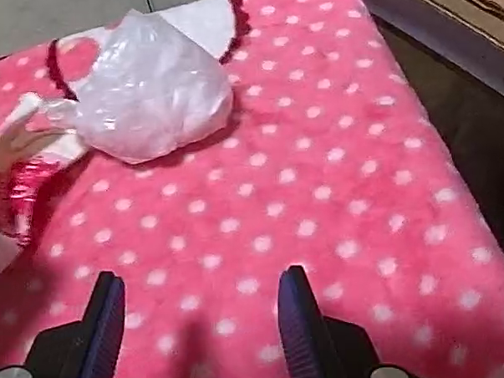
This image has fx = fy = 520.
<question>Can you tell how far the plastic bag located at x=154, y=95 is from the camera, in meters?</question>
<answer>About 0.206 m</answer>
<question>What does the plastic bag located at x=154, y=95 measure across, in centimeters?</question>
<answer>About 5.9 cm</answer>
